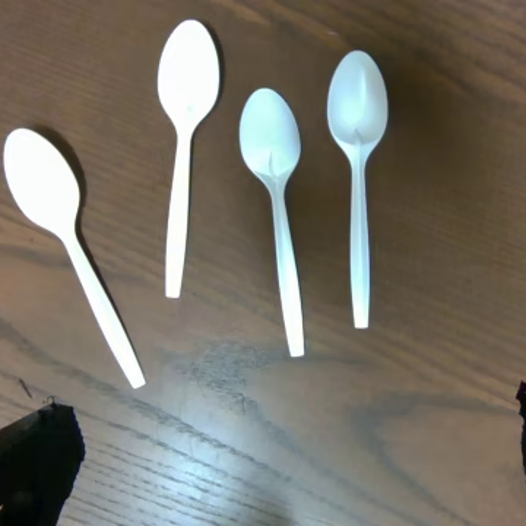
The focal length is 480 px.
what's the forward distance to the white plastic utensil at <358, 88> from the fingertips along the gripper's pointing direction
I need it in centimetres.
23.8 cm.
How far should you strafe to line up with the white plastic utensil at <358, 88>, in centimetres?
Right by 3.8 cm.
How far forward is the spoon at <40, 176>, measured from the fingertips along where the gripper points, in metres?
0.206 m.
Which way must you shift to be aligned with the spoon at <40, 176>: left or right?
Left.
